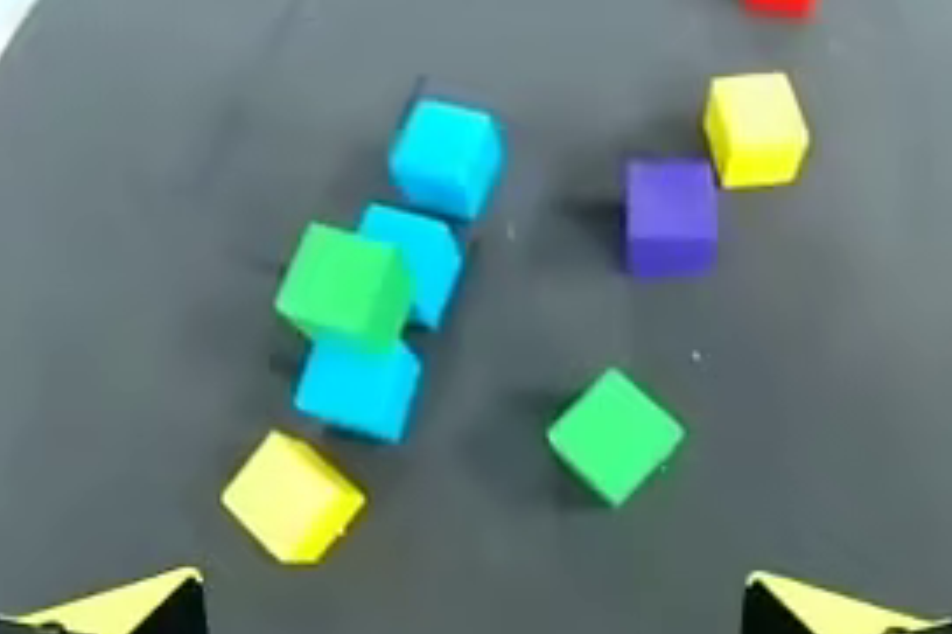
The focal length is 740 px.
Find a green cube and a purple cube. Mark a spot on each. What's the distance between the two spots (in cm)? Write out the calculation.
Green cube: pixel (614, 436), depth ~ 21.5 cm
Purple cube: pixel (666, 190), depth ~ 23.9 cm
Gap across the image ~ 8.1 cm
Depth gap = 23.9 - 21.5 = 2.4 cm
Straight-line distance = sqrt(gap across the image**2 + depth gap**2) = sqrt(8.1**2 + 2.4**2) = 8.4 cm
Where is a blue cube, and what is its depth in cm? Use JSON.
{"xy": [449, 155], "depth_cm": 25.8}
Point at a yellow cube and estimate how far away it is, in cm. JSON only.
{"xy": [292, 499], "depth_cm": 22.5}
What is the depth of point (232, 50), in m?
0.340
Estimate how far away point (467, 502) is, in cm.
24.4
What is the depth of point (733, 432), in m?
0.237
